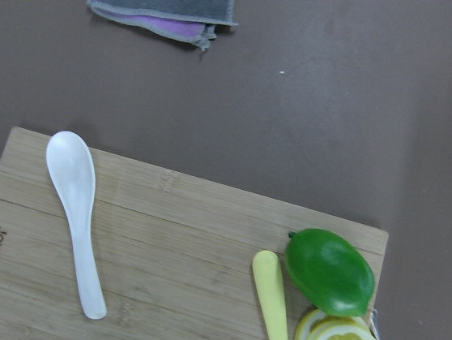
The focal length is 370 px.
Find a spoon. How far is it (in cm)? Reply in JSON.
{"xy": [69, 157], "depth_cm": 30.1}
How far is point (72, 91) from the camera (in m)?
0.342
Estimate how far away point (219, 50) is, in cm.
34.7
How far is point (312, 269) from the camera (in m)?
0.259
